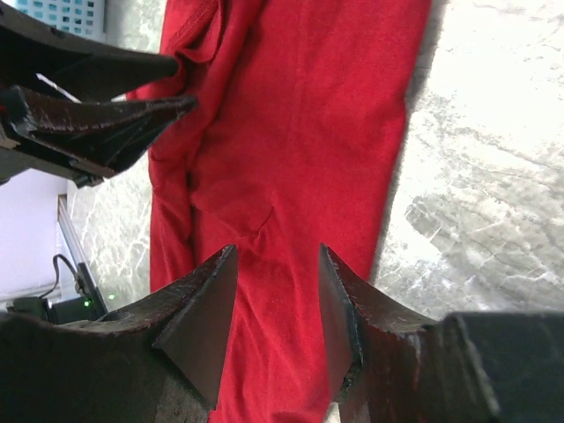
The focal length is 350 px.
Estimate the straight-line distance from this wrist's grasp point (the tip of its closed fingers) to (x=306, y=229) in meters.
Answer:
0.06

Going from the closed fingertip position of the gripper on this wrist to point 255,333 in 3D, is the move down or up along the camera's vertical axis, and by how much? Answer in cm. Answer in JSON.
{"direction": "down", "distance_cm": 7.3}

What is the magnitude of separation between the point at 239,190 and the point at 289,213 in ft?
0.18

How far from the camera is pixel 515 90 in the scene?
0.13 meters

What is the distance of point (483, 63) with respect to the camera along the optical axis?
139mm

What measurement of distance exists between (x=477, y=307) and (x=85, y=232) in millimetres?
688

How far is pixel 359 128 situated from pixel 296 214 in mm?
67

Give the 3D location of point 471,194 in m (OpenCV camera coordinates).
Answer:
(0.078, -0.007, 0.148)

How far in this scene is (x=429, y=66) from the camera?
154 millimetres

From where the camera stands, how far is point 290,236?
218 millimetres

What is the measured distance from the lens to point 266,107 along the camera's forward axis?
226mm

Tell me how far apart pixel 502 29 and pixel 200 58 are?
7.69 inches

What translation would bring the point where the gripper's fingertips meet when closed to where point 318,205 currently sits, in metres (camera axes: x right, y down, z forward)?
(0.023, -0.021, 0.053)

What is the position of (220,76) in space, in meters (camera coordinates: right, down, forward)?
(-0.048, -0.094, 0.244)

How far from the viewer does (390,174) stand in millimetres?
173

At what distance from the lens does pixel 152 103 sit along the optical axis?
23.1 cm

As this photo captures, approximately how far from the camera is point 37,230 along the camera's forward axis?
799mm

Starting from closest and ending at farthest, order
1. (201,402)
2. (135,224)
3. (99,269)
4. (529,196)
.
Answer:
1. (201,402)
2. (529,196)
3. (135,224)
4. (99,269)

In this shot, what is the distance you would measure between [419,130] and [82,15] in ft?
1.44

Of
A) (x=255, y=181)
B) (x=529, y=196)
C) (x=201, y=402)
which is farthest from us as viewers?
(x=255, y=181)

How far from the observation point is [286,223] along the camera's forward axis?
0.723 feet

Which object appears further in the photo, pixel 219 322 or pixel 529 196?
pixel 529 196

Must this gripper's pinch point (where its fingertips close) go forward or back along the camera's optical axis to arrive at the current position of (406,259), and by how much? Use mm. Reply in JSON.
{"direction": "forward", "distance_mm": 25}

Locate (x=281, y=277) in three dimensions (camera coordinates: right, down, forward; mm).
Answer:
(-5, 45, 230)

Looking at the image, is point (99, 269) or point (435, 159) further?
point (99, 269)

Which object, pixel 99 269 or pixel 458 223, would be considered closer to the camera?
pixel 458 223

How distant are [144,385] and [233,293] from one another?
0.254 feet
